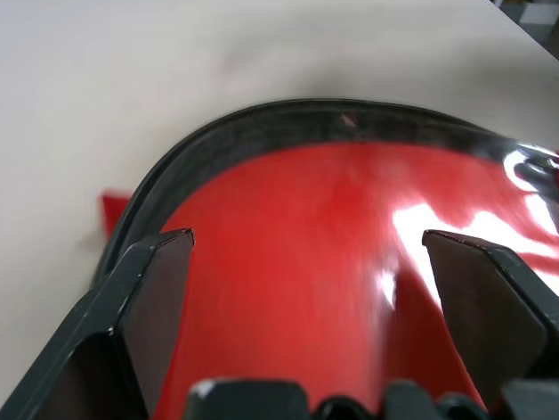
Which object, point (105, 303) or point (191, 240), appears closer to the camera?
point (105, 303)

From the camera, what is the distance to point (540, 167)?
0.498 ft

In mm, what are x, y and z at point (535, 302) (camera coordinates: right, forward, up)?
(46, 62, -17)

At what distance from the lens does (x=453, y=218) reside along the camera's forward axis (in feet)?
0.435

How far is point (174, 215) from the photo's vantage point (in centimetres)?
12.1

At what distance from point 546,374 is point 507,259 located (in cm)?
2.2

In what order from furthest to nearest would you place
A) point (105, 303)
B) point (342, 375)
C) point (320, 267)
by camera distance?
point (320, 267) → point (342, 375) → point (105, 303)

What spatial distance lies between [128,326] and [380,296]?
0.244 ft

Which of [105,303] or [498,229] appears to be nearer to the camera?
[105,303]

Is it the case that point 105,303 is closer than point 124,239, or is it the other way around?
point 105,303

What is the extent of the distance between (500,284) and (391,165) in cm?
8.9

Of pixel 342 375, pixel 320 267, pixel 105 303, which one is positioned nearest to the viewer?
pixel 105 303

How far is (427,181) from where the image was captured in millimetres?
145

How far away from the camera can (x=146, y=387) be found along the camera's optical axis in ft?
0.215

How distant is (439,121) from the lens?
173 millimetres

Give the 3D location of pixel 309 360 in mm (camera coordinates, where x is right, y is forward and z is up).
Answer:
(8, 93, -40)

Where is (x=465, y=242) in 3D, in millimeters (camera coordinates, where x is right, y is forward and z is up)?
(46, 85, -8)

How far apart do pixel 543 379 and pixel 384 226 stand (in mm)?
71

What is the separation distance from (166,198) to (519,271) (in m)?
0.107

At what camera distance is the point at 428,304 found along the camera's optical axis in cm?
10.4

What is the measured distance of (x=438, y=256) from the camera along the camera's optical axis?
0.330 feet

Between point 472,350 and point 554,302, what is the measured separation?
0.022 meters

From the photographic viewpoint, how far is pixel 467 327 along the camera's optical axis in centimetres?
7.9
